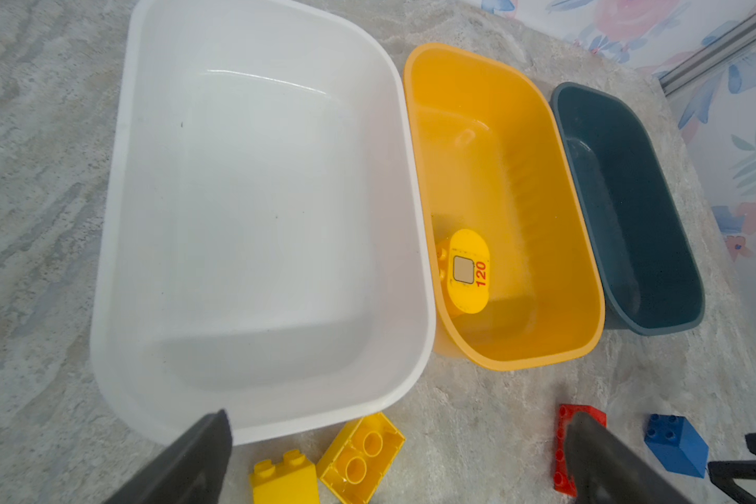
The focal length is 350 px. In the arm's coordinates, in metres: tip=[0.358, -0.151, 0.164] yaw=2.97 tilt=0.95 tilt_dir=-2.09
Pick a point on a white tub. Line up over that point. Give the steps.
White tub: at (264, 310)
Going straight down, the gripper lands at: (315, 416)
Gap right in the picture ~ -0.024 m
Gap up in the picture ~ 0.056 m
Picture right, in the arm's axes = (cos(yaw), sin(yaw)) = (cos(2.97), sin(2.97)) = (-0.985, 0.171)
Picture up, in the arm's axes = (-sin(yaw), cos(yaw)) = (-0.171, -0.985)
Move = gap right * picture right + gap up * picture up = -0.024 * (-0.985, 0.171) + 0.056 * (-0.171, -0.985) = (0.014, -0.059) m
New position = tip + move = (0.358, -0.151) + (0.014, -0.059) = (0.372, -0.210) m
Distance to move = sqrt(0.014**2 + (-0.059)**2) = 0.061 m
Lined up already (within 0.02 m)? 0.061 >= 0.02, so no
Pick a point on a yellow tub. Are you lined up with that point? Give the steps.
Yellow tub: at (496, 188)
Going straight down, the gripper lands at: (315, 416)
Gap right in the picture ~ 0.187 m
Gap up in the picture ~ 0.188 m
Picture right, in the arm's axes = (cos(yaw), sin(yaw)) = (cos(2.97), sin(2.97)) = (-0.985, 0.171)
Picture up, in the arm's axes = (-sin(yaw), cos(yaw)) = (-0.171, -0.985)
Move = gap right * picture right + gap up * picture up = 0.187 * (-0.985, 0.171) + 0.188 * (-0.171, -0.985) = (-0.216, -0.153) m
New position = tip + move = (0.358, -0.151) + (-0.216, -0.153) = (0.142, -0.304) m
Distance to move = sqrt((-0.216)**2 + (-0.153)**2) = 0.265 m
Lined up (within 0.02 m)? 0.265 >= 0.02, so no
